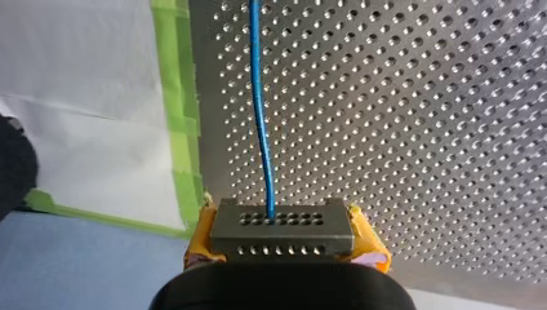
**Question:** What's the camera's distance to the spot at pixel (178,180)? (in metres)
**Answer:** Around 0.545 metres.

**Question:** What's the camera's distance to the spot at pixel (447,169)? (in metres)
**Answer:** Around 0.434 metres.

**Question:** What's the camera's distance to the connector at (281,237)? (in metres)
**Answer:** Around 0.109 metres.

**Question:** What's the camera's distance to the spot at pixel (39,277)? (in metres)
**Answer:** Around 0.744 metres.

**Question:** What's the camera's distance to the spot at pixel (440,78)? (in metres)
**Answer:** Around 0.369 metres.

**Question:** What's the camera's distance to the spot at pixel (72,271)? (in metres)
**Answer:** Around 0.730 metres.

